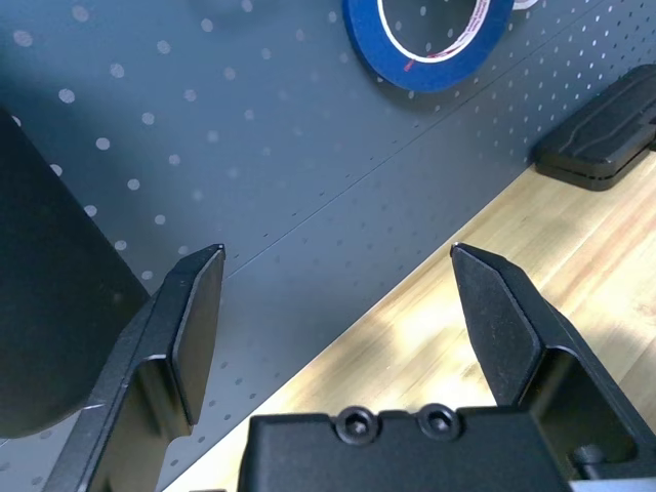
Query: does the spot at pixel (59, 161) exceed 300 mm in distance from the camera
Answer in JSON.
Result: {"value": false}
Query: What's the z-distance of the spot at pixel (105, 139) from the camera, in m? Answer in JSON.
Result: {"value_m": 0.194}
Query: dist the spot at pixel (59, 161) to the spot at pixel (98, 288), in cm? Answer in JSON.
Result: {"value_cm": 9.7}
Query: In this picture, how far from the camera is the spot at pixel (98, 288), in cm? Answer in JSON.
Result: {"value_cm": 12.5}
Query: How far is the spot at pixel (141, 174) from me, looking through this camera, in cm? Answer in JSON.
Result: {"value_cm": 21.2}
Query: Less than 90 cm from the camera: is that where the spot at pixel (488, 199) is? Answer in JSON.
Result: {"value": true}
